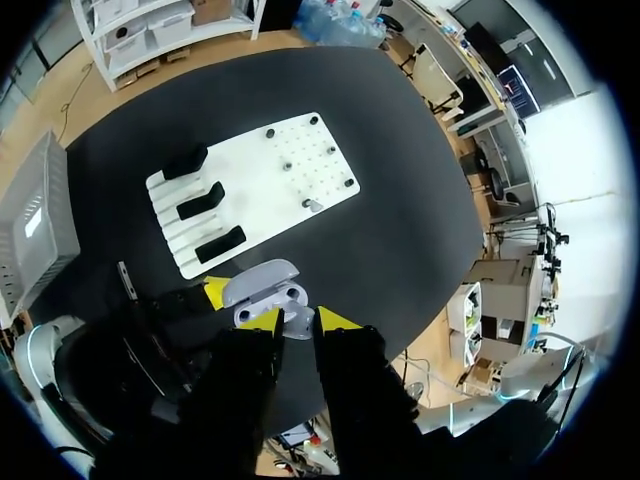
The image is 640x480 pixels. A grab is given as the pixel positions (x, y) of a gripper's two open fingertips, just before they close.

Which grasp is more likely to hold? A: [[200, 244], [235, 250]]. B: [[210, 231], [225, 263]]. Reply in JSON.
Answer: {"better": "B", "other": "too_narrow"}

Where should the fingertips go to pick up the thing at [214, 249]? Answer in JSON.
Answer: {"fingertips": [[214, 230], [228, 260]]}

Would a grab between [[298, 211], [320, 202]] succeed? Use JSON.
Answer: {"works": true}

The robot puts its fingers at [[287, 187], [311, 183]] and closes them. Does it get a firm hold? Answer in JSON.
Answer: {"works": false, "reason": "misses"}

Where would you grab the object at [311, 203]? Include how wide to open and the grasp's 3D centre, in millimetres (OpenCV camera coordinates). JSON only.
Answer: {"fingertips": [[294, 219], [321, 196]], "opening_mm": 53, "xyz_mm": [2, -36, 295]}

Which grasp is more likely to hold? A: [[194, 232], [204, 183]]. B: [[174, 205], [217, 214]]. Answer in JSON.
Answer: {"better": "A", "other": "slips"}

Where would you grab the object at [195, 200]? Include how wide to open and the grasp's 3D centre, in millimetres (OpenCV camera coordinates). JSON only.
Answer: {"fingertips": [[196, 191], [209, 220]], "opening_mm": 43, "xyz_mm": [-135, -36, 249]}

